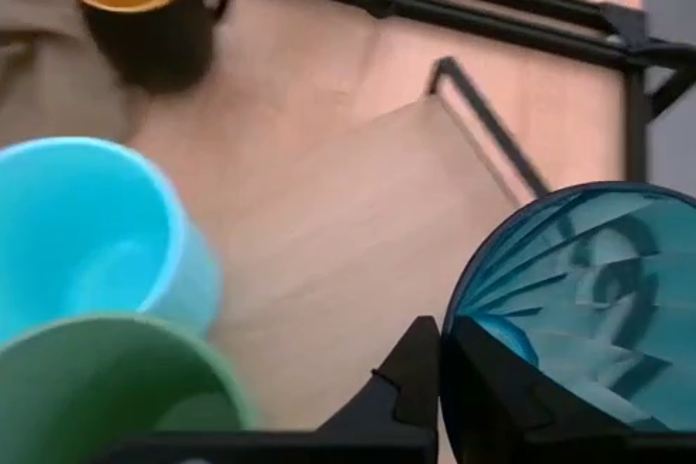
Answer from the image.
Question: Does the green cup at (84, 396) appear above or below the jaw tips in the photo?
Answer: below

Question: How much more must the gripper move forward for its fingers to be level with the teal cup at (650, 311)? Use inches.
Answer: 0.9 inches

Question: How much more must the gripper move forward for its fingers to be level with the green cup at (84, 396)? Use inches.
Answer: 1.5 inches

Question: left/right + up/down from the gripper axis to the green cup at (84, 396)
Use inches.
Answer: left 4.8 inches / down 1.9 inches

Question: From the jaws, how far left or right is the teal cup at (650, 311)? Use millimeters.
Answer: right 63 millimeters

